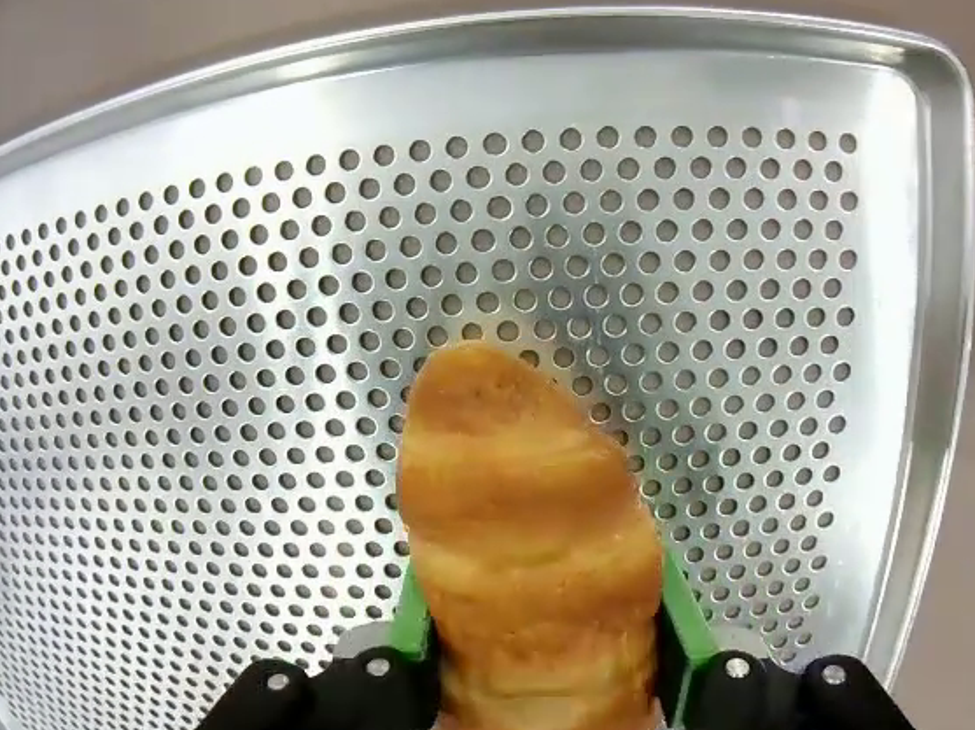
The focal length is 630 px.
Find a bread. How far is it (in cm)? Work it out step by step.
Location: (536, 559)
Endpoints: (421, 589), (658, 550)
Span in pixels = sqrt((658 - 421)**2 + (589 - 550)**2) = 240 px
Actual span ~ 4.5 cm
Depth = focal length * actual span / span in pixels = 630 * 4.5 / 240 = 11.8 cm
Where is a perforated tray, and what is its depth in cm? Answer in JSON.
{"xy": [704, 209], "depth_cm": 13.3}
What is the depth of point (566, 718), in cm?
10.8
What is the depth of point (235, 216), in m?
0.134
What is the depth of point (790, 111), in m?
0.125
